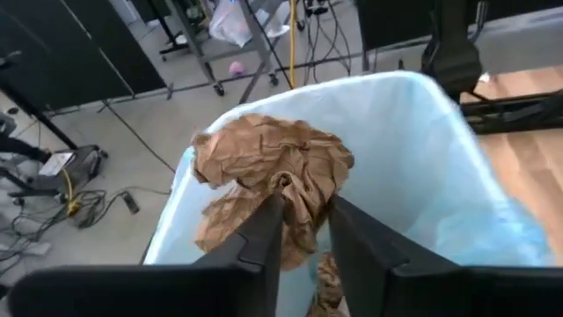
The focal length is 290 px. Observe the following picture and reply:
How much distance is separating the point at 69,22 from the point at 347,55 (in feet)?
8.513

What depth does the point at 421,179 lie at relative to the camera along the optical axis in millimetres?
199

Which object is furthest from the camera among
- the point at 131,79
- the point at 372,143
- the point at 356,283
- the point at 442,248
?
the point at 131,79

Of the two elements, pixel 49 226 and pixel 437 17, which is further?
pixel 49 226

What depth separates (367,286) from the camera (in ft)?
0.233

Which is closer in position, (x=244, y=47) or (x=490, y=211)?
(x=490, y=211)

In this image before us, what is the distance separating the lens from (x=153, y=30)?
4066 millimetres

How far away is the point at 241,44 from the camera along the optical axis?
240.3cm

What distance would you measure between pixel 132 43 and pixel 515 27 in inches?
130.49

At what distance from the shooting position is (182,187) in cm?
19.7

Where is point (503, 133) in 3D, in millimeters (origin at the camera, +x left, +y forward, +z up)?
(-381, 489, 49)

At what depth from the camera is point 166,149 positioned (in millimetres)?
2368

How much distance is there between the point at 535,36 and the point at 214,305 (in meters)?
2.771

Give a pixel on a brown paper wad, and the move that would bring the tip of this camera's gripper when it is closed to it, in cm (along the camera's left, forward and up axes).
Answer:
(267, 172), offset (1.6, -0.4, 1.5)

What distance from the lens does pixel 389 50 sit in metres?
2.360

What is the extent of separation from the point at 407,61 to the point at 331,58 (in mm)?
642

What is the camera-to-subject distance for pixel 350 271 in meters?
0.081

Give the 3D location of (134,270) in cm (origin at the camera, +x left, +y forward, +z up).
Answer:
(1.8, 3.4, -1.3)
